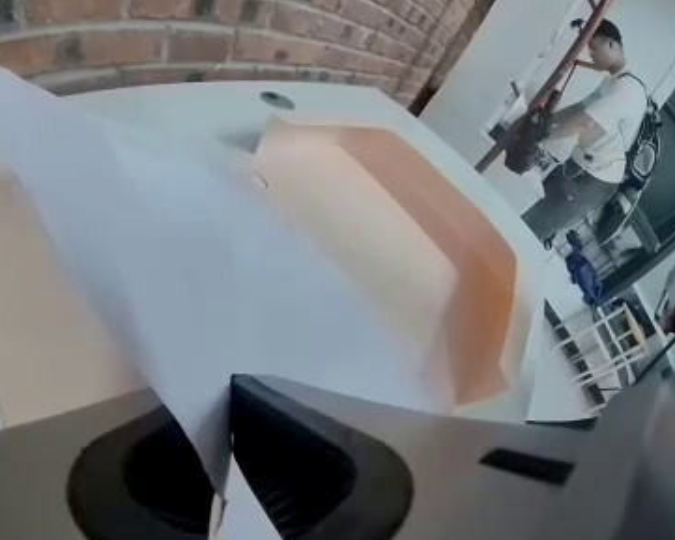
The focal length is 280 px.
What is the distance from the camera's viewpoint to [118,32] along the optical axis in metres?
0.19

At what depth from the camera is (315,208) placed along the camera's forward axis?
286 millimetres

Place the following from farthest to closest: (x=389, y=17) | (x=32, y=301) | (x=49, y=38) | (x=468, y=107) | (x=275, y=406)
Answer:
(x=468, y=107)
(x=389, y=17)
(x=49, y=38)
(x=32, y=301)
(x=275, y=406)

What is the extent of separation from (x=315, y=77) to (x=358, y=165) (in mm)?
338

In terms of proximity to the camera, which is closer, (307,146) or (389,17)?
(307,146)

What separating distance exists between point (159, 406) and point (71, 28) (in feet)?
1.21

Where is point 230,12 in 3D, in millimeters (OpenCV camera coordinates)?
(-119, -364, 284)

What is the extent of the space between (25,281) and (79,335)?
0.180 feet

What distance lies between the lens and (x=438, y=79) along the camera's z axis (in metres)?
1.19

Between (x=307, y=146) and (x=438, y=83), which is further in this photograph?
(x=438, y=83)

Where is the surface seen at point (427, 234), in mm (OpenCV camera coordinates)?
(116, -44, 378)

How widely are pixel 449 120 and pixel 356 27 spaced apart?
0.77 m

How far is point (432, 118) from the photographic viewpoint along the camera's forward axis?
1.17m

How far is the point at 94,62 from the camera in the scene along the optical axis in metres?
0.19

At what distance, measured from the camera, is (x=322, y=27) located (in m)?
0.45

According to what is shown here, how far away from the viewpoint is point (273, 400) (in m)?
0.09

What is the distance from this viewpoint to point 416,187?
376mm
